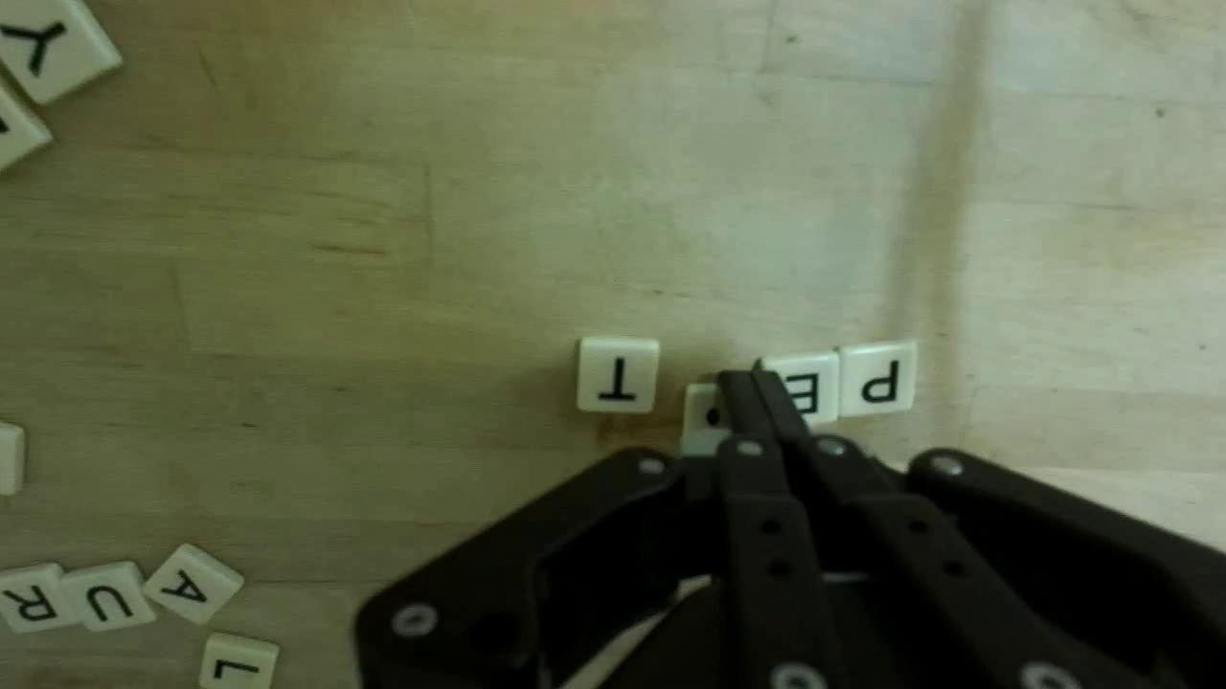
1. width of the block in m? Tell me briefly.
From the image, the width of the block is estimated at 0.019 m.
